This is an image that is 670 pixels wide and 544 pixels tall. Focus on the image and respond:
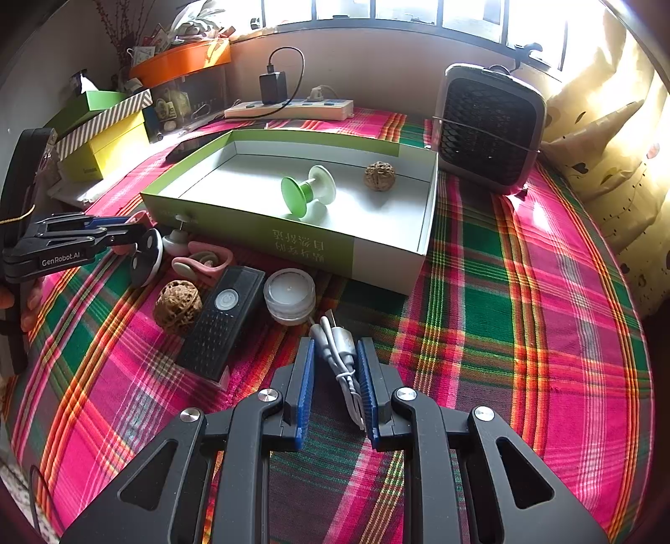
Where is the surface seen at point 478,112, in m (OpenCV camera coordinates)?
(0.141, -0.163, 0.181)

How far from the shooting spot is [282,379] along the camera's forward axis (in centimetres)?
8.8

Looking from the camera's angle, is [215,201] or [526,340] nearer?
[526,340]

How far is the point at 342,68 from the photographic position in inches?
16.88

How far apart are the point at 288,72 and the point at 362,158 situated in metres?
0.467

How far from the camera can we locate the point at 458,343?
0.425 feet

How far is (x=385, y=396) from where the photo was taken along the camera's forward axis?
0.078m

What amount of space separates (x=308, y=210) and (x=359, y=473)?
18.3cm

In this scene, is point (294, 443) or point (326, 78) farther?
point (326, 78)

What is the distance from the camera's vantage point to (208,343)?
10.8cm

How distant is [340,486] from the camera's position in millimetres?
87

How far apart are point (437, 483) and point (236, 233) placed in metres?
0.171

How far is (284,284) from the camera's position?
5.29 inches

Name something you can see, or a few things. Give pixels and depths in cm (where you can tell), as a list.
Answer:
- white cable (341,359)
- walnut (178,307): 12.0 cm
- candle jar (289,295): 13.1 cm

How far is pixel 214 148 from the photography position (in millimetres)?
246

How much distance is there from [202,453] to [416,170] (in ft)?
0.857

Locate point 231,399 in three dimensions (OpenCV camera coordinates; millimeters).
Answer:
(-51, 59, 112)

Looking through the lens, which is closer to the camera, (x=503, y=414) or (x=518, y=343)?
(x=503, y=414)
